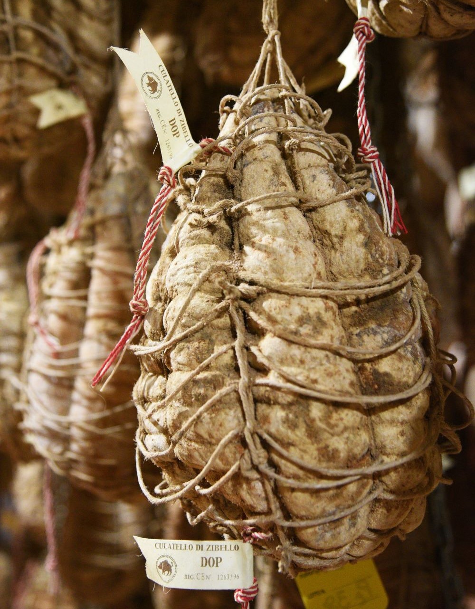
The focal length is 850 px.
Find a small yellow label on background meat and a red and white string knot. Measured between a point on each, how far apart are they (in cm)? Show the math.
Small yellow label on background meat: at (57, 106), depth ~ 74.6 cm
Red and white string knot: at (366, 141), depth ~ 54.4 cm
Gap in the image plane ~ 25.0 cm
Depth gap = 74.6 - 54.4 = 20.2 cm
Total distance = sqrt(gap in the image plane**2 + depth gap**2) = sqrt(25.0**2 + 20.2**2) = 32.1 cm
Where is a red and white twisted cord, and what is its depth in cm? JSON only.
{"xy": [144, 261], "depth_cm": 53.1}
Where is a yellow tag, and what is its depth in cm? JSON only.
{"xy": [160, 103], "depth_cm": 51.5}
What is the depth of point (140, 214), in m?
0.705
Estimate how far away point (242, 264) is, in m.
0.501
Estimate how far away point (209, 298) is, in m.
0.498
